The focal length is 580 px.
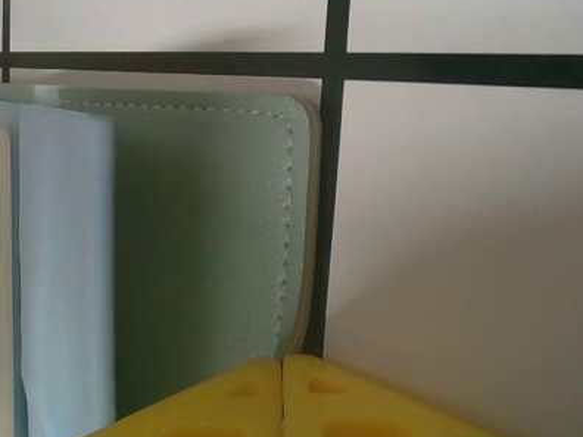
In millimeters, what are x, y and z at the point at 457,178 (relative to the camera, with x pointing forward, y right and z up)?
(77, 22, 5)

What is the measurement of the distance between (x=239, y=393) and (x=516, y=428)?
0.036 metres

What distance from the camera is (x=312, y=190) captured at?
0.293 ft

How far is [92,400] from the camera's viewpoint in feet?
0.372

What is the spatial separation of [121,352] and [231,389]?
0.045 metres

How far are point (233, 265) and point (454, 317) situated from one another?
37 mm

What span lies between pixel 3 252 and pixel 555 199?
0.107 m

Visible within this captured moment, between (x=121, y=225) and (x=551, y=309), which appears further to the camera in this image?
(x=121, y=225)

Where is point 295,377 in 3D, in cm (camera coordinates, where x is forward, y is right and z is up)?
(8.3, 0.0, -2.2)

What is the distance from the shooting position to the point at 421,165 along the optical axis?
79 millimetres

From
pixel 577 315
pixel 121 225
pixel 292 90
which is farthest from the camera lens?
pixel 121 225

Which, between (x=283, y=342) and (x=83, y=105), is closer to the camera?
(x=283, y=342)

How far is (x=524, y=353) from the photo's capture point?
7.5 cm

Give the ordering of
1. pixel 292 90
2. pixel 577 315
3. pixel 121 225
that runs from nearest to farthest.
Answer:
pixel 577 315 < pixel 292 90 < pixel 121 225

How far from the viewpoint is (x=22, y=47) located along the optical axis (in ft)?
0.451

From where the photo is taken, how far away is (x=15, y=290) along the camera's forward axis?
124mm

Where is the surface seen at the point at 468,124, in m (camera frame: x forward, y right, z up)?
(0.075, 0.023, 0.012)

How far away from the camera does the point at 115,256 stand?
0.375ft

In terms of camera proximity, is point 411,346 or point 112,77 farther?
point 112,77

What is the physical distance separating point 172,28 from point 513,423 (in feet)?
0.276

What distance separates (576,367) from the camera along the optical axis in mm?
71

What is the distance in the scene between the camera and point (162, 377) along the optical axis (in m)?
0.111

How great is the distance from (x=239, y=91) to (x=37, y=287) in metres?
0.059
